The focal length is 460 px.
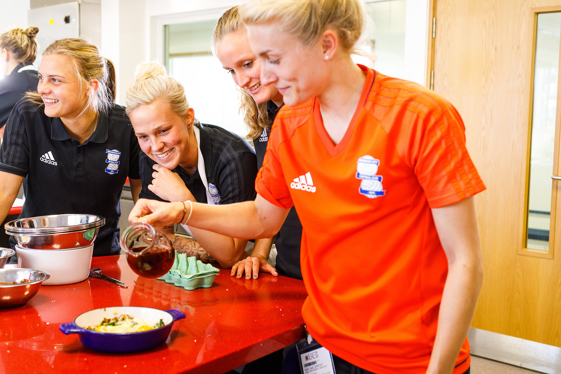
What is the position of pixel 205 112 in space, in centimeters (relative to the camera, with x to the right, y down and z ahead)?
(-81, -81, 499)

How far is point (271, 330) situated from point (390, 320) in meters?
0.29

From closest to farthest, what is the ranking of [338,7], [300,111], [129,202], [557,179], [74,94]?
[338,7] < [300,111] < [74,94] < [557,179] < [129,202]

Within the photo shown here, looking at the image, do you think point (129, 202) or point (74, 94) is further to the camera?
point (129, 202)

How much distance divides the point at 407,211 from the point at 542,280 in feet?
7.36

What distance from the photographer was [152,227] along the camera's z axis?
1032mm

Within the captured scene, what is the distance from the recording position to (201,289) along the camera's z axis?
53.9 inches

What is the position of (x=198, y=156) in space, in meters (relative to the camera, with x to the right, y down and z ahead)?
(-0.31, -0.11, 1.72)

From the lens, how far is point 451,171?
816 millimetres

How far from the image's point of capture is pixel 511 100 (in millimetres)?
2723

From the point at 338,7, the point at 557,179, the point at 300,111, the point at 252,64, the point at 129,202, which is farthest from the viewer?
the point at 129,202

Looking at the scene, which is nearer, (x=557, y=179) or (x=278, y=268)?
(x=278, y=268)

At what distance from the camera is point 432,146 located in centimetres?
83

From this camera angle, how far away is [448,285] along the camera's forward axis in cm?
86

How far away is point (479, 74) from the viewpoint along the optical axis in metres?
2.81

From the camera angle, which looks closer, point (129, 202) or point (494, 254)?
point (494, 254)

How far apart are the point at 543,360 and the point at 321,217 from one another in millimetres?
2440

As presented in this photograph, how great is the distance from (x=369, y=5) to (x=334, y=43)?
3.06 m

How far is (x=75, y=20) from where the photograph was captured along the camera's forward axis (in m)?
4.34

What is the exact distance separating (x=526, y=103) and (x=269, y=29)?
2310mm

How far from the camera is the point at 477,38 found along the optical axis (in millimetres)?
2795

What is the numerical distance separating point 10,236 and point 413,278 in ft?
6.14

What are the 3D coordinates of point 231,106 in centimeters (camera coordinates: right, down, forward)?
(-52, -85, 487)
